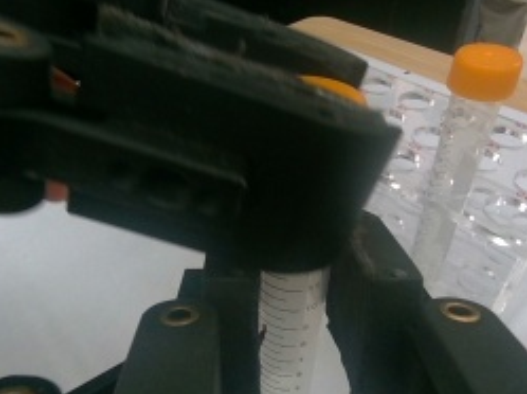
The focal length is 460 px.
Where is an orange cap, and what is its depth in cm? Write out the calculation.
Pixel: (485, 68)
Opposite edges: (453, 63), (517, 79)
Size in pixels = sqrt((517 - 453)^2 + (79 - 63)^2) = 66 px
Actual size ≈ 2.0 cm
Depth = focal length * actual size / size in pixels = 460 * 2.0 / 66 = 13.9 cm
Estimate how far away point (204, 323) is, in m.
0.077
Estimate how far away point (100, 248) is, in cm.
26.3
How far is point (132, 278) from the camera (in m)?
0.247
